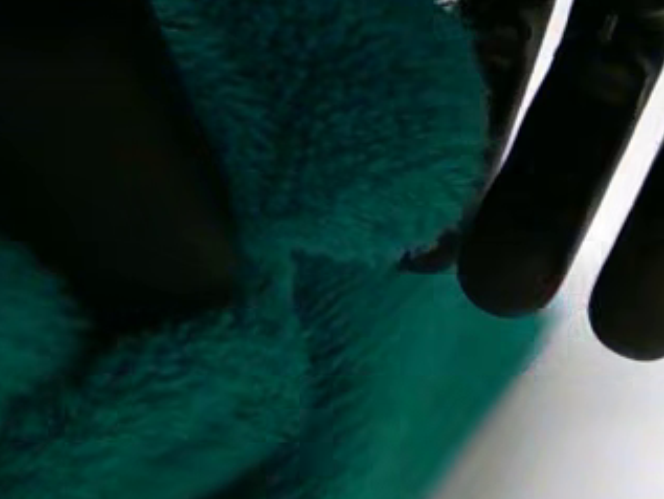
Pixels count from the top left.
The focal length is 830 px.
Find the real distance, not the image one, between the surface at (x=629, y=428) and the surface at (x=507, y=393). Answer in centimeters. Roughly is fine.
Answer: My estimate is 4 cm.
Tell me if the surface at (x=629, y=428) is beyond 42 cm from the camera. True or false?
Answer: false
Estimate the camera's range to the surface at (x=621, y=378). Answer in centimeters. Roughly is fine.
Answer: Roughly 20 cm.
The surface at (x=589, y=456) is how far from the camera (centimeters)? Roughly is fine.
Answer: 18 cm, roughly.
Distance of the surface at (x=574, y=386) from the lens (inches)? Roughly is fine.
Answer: It's about 8 in away.
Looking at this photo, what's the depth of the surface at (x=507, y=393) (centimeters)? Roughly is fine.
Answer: It's roughly 18 cm from the lens.
